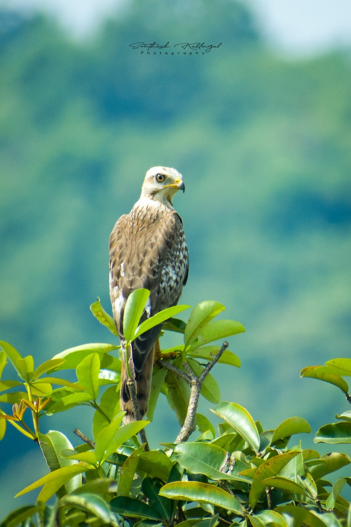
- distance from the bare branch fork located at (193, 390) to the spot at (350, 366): 0.9 feet
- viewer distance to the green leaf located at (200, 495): 4.1 feet
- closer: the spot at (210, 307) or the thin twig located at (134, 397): the thin twig located at (134, 397)
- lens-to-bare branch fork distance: 4.8 feet
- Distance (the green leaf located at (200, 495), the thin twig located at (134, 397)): 0.6 feet
